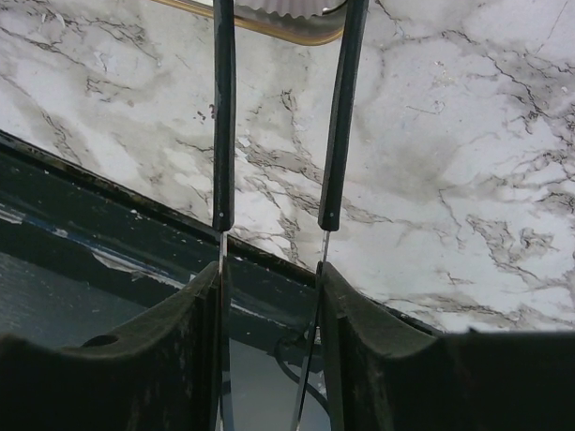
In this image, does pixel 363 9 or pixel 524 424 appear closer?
pixel 524 424

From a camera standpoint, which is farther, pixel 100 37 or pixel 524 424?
pixel 100 37

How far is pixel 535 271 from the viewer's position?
280 mm

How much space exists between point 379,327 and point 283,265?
237 mm

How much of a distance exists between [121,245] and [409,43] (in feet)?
0.884

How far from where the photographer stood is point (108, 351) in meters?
0.060

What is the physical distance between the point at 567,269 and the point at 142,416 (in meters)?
0.319

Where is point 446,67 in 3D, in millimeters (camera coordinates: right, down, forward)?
(84, -78, 193)

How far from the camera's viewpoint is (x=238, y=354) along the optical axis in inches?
16.28

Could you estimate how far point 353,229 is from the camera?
0.275 metres

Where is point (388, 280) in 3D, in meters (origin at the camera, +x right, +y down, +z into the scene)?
(0.085, 0.055, 0.307)

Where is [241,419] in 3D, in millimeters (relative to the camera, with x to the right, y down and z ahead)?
(-67, 298, 529)

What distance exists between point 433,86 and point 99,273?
32.0 cm

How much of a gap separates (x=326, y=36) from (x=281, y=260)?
7.64 inches

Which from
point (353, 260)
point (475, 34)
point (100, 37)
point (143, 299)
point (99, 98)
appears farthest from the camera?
point (143, 299)

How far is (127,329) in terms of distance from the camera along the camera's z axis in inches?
3.15

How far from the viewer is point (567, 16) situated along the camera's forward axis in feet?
0.565

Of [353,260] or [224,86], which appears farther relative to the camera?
[353,260]

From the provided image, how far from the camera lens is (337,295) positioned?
10.1 centimetres

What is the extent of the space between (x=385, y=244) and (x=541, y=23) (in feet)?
0.533

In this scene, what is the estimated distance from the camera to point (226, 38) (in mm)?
110

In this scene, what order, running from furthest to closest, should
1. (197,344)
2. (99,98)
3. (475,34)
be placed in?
(99,98), (475,34), (197,344)

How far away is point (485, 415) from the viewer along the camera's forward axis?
2.9cm
